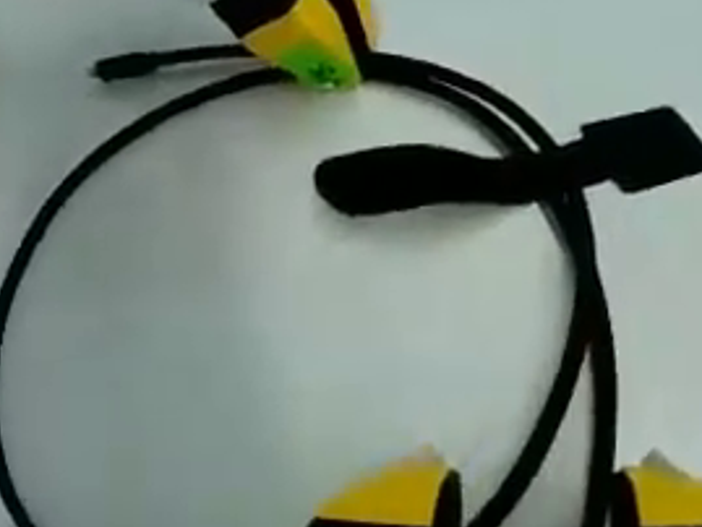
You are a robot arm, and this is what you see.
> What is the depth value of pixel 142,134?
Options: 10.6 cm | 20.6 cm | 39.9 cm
20.6 cm
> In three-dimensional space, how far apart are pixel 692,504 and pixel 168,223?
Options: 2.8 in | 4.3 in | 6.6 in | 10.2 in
6.6 in
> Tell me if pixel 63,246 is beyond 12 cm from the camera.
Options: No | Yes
Yes
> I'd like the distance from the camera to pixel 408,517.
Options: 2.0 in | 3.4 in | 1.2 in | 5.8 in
3.4 in
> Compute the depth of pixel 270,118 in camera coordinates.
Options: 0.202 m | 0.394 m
0.202 m
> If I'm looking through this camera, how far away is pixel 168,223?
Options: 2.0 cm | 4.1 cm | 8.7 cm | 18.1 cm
18.1 cm
